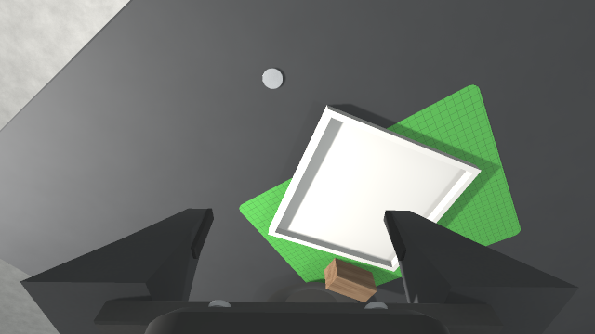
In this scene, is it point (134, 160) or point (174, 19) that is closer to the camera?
point (174, 19)

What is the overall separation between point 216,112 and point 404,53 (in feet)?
0.690

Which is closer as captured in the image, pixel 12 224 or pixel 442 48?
pixel 442 48

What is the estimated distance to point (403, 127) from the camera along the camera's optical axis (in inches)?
12.83

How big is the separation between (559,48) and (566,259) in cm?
34.0

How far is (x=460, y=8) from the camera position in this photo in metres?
0.265

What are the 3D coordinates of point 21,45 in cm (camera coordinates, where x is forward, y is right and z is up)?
(103.4, -101.1, 44.5)

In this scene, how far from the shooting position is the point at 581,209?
386 mm

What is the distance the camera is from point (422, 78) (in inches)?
11.73

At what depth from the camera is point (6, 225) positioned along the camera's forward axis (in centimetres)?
40.5

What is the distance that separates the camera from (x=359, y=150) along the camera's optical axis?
0.338 meters

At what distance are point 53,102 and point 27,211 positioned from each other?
0.618 feet

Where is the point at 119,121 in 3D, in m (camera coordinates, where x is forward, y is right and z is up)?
(0.324, -0.204, 0.053)

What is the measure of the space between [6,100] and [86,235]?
1.189m

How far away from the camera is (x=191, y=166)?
13.93 inches

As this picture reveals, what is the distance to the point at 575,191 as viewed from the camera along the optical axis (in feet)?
1.217
